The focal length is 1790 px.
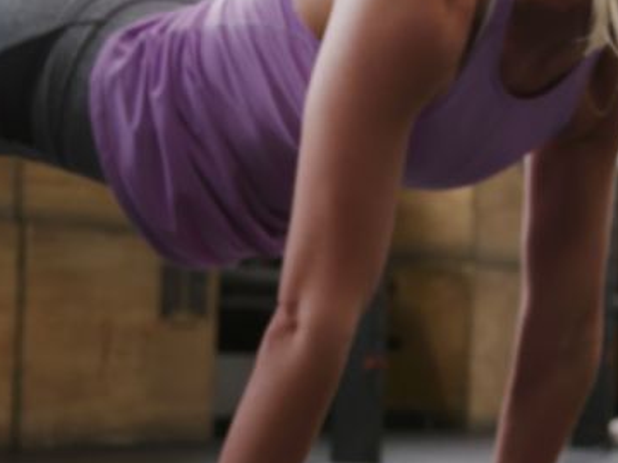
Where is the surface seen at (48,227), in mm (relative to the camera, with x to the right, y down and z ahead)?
(-591, -9, 4108)

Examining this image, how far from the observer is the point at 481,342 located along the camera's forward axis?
566 centimetres

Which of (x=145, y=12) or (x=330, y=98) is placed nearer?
(x=330, y=98)

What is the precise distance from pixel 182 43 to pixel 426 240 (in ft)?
13.6

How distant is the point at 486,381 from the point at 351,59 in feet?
14.4

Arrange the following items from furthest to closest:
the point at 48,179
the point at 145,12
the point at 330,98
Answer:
the point at 48,179
the point at 145,12
the point at 330,98

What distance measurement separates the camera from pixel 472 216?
5.65 meters

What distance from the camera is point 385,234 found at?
54.6 inches

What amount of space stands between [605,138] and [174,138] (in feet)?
1.41

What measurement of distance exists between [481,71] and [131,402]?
293 centimetres

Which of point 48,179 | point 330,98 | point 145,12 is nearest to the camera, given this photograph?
point 330,98

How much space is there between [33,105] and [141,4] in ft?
0.44

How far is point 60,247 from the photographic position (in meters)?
4.14

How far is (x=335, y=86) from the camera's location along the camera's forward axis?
134 cm

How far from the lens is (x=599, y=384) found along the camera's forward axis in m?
4.78

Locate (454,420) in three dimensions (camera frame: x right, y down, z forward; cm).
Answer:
(45, 59, 558)

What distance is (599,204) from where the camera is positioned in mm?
1711

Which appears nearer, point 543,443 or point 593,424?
point 543,443

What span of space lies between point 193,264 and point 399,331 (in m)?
4.07

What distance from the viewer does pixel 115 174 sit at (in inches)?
61.7

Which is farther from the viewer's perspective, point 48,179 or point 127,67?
point 48,179

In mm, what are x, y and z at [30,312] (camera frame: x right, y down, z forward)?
(-628, 184, 4064)

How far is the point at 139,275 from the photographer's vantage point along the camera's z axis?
431cm
